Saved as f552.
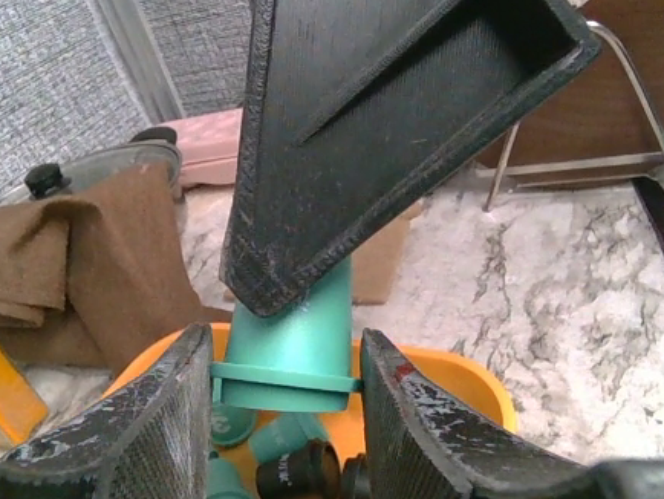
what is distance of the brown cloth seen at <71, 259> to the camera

44.2cm

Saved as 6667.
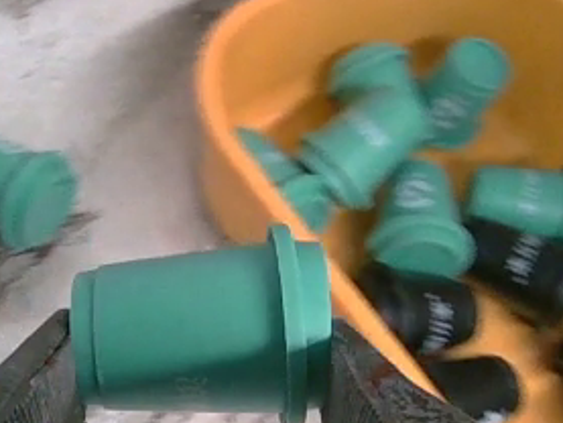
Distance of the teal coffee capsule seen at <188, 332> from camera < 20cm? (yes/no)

Yes

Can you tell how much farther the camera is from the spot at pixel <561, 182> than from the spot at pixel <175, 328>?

18.6cm

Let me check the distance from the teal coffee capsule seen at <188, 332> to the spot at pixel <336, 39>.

22.2cm

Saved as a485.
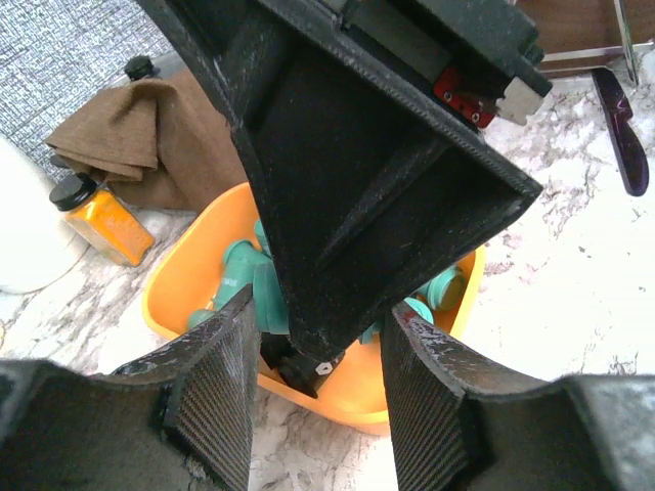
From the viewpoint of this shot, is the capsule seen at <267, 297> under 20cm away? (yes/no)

Yes

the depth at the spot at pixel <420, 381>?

8.3cm

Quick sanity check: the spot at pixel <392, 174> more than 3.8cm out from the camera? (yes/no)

Yes

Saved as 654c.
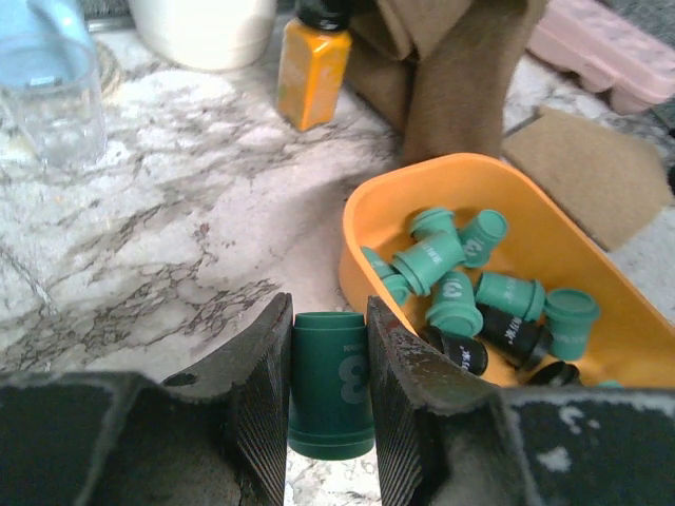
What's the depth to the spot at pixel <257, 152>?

35.1cm

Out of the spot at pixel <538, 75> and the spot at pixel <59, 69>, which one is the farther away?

The spot at pixel <538, 75>

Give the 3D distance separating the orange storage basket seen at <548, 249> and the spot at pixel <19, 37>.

40.5cm

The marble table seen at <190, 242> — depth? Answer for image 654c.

29.0cm

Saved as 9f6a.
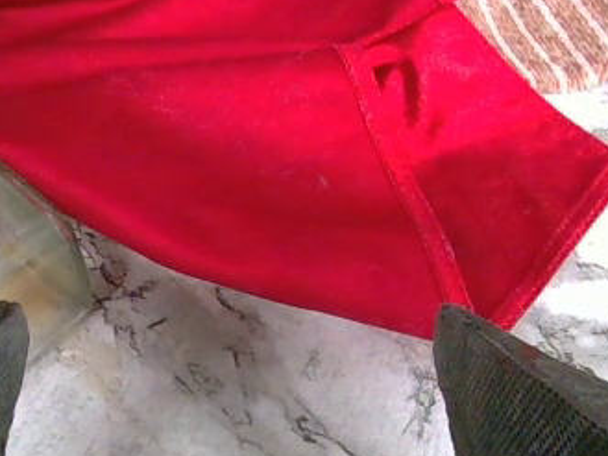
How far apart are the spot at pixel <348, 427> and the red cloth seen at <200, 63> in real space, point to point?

12.7cm

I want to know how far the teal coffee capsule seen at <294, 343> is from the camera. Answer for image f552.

13.0cm

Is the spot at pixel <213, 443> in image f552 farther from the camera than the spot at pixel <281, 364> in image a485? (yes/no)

Yes

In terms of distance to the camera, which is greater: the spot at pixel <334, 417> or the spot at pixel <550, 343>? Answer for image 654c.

The spot at pixel <550, 343>

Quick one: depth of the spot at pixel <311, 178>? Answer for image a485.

9.5cm

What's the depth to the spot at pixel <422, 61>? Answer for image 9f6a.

30.4cm

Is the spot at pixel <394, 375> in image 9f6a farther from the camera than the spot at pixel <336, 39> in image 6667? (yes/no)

No

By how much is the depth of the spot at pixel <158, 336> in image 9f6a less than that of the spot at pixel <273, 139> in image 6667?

8.7cm

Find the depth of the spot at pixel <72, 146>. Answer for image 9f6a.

21.8cm

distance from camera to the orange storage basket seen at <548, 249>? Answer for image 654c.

30.4cm

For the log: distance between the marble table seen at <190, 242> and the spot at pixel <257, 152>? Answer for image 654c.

10.6cm

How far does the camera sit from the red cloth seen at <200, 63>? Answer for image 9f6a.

23.9cm

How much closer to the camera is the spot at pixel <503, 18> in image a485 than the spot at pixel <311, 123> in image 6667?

25.5cm

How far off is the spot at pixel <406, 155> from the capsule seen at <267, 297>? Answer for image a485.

7.0cm

